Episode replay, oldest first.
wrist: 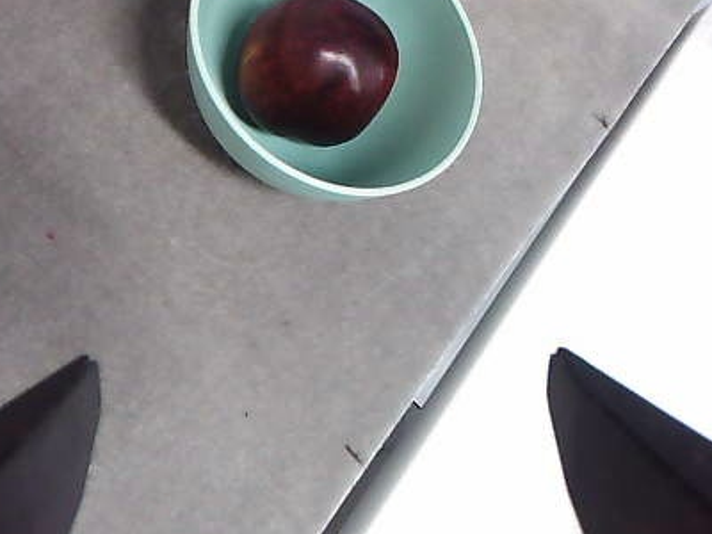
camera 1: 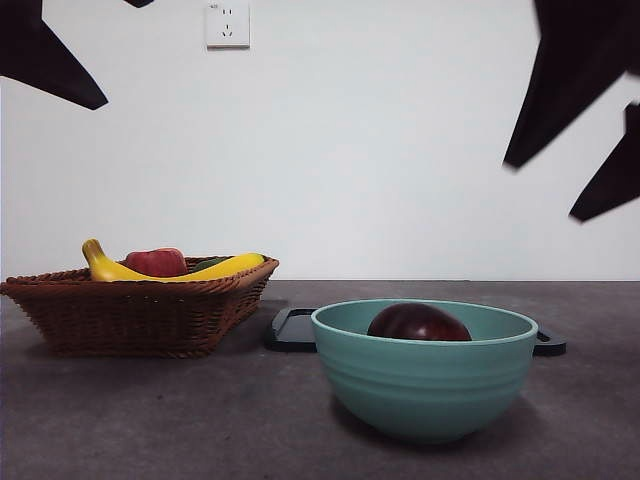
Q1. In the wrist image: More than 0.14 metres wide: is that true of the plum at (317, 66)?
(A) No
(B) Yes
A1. A

